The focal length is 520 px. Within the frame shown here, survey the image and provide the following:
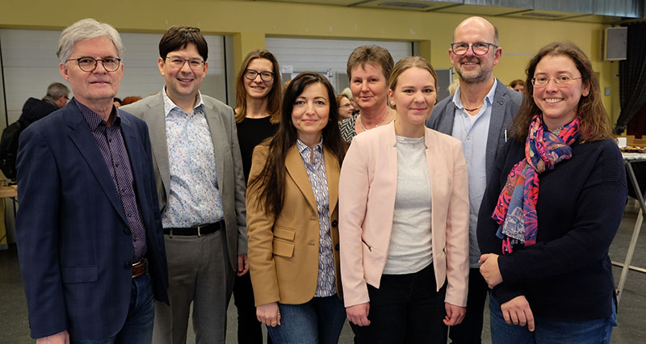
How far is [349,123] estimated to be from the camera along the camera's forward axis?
2.89 metres

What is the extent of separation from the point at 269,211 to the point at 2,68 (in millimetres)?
5912

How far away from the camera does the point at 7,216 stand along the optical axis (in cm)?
666

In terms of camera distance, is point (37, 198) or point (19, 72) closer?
point (37, 198)

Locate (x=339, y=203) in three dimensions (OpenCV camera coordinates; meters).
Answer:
(0.06, 0.12, 2.02)

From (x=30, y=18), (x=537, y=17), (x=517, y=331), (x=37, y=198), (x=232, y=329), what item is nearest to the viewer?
(x=37, y=198)

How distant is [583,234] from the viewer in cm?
169

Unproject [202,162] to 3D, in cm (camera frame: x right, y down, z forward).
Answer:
(-55, -4, 236)

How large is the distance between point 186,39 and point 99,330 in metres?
1.30

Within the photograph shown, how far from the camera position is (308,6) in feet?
27.1

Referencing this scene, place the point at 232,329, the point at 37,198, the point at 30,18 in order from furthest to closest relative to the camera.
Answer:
the point at 30,18 → the point at 232,329 → the point at 37,198

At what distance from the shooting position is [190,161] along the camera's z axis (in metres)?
2.33

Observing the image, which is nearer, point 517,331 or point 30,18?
point 517,331

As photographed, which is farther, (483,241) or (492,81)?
(492,81)

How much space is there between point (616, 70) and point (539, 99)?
39.7 feet

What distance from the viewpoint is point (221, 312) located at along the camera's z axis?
2.45 metres

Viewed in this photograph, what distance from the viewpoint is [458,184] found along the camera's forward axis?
2.06 metres

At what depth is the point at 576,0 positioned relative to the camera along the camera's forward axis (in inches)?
390

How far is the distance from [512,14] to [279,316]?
32.0 feet

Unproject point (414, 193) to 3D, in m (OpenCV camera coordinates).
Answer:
(0.35, 0.08, 1.98)

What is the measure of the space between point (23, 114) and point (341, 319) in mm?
5321

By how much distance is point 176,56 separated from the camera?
2332mm

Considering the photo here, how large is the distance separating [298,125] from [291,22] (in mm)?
6425
